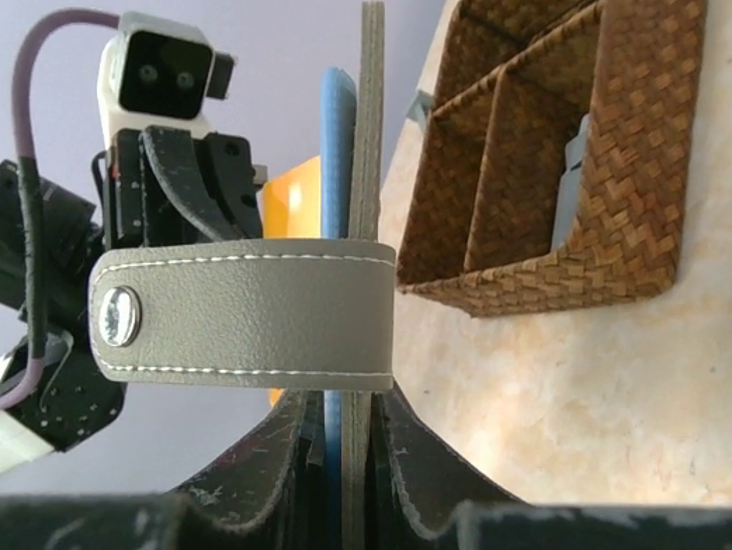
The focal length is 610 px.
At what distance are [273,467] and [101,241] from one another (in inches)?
11.37

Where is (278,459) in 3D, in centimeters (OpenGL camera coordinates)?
(-1.3, -2.6, -8.7)

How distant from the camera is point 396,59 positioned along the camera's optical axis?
0.81 m

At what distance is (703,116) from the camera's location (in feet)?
1.16

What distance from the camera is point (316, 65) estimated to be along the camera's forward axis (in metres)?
0.78

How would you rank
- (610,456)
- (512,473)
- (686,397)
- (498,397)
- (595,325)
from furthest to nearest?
(498,397) > (512,473) > (595,325) > (610,456) > (686,397)

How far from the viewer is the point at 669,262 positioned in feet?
1.09

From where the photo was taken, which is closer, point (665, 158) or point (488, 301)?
point (665, 158)

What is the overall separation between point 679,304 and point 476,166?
0.23 metres

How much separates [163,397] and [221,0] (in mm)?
490

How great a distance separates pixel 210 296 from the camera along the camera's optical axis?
87mm

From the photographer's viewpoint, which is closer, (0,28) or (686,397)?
(686,397)

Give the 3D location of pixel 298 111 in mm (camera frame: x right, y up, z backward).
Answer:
(-86, 206, -776)

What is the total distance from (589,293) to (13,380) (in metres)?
0.35

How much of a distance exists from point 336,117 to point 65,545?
0.272 feet

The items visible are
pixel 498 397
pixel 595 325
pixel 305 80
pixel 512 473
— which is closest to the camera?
pixel 595 325

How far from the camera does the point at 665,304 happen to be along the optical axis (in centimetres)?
33.6

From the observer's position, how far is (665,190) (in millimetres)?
335

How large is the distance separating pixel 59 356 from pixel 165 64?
0.17 m

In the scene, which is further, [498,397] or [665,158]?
[498,397]

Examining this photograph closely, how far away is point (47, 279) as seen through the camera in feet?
1.05

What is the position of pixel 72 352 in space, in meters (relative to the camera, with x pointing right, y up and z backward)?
(-0.165, -0.043, -0.338)

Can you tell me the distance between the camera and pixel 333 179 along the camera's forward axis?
10.3cm
